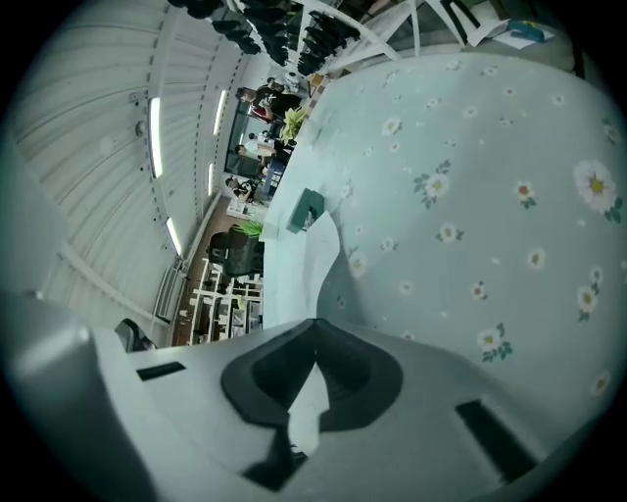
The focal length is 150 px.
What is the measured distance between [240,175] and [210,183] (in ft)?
4.777

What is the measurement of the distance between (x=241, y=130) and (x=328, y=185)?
6701 mm

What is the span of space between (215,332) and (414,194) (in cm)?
462.3

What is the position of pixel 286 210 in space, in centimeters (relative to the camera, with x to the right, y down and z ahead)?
(-7.8, -9.9, 38.9)

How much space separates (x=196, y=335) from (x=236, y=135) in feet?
22.295

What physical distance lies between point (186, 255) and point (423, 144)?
5.724 metres

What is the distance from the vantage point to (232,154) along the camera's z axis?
16.320ft

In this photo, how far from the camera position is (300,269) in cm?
22.3

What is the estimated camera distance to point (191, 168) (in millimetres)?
3166

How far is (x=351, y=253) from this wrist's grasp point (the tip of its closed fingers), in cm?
6.4

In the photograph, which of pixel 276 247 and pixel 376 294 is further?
pixel 276 247

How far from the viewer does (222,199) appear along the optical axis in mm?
5515

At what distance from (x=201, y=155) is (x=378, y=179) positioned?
18.464 ft

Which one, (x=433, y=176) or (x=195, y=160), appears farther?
(x=195, y=160)

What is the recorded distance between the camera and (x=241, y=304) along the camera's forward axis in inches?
138.40

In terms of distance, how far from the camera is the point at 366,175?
0.125 m

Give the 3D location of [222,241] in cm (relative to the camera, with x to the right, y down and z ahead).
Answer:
(-82.6, -4.6, 119.1)

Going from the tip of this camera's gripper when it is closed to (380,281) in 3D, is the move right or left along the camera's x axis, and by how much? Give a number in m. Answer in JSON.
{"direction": "right", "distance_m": 0.052}

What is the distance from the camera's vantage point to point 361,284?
4.29 inches

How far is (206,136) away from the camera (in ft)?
10.506

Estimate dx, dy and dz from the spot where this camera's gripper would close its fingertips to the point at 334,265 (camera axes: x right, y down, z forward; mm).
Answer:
(26, -35, 37)

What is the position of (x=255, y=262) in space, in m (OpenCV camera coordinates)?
(-0.614, 0.158, 1.438)

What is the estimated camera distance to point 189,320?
2891 mm

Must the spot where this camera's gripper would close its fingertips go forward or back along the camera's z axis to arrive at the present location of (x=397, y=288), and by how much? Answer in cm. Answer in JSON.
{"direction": "back", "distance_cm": 2.5}

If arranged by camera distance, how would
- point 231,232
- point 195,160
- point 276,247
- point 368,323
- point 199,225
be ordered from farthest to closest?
point 199,225
point 195,160
point 231,232
point 276,247
point 368,323

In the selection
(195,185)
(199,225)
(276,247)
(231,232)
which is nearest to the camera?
(276,247)

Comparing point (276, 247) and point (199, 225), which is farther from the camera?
point (199, 225)
